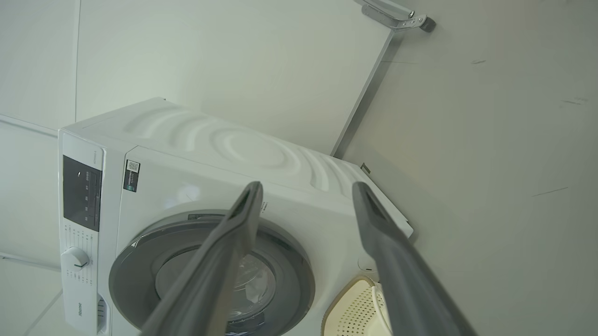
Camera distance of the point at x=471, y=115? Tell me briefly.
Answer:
The camera depth at the point at x=471, y=115 is 21.8 inches.
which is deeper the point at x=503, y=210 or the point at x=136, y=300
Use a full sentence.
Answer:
Of the pair the point at x=503, y=210 and the point at x=136, y=300, the one farther out is the point at x=136, y=300.
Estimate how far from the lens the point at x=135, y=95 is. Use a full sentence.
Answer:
From the viewpoint of this photo, the point at x=135, y=95 is 34.2 inches away.
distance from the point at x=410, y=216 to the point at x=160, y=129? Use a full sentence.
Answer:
The segment joining the point at x=410, y=216 and the point at x=160, y=129 has a length of 27.3 inches.
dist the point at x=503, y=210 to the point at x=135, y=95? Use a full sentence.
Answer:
A string stretched from the point at x=503, y=210 to the point at x=135, y=95 would measure 46.8 inches.
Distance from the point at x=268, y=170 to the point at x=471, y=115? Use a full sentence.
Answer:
distance from the point at x=471, y=115 to the point at x=268, y=170 is roughly 20.6 inches
